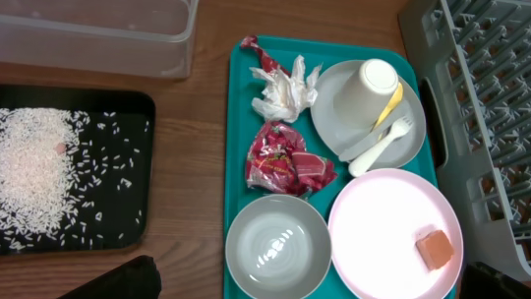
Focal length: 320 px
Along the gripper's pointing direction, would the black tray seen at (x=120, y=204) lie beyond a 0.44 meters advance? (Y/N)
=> N
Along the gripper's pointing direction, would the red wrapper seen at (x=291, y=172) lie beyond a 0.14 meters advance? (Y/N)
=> Y
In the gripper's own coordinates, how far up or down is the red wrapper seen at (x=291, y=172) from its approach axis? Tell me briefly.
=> The gripper should go 0.124 meters down.
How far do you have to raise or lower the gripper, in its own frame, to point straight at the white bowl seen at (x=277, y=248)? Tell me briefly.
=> Move 0.197 meters down.
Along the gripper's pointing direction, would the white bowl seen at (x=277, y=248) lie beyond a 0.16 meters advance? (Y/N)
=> Y
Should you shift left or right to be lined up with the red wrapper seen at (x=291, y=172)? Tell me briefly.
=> Left for the red wrapper seen at (x=291, y=172).
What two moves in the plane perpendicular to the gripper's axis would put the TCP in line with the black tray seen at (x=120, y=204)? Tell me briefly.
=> Go 0.223 meters to the left and 0.138 meters down.
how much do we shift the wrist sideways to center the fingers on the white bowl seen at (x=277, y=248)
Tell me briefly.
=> Looks like 0.040 meters to the left.
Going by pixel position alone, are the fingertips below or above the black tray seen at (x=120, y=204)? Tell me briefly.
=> In the photo, the fingertips are below the black tray seen at (x=120, y=204).
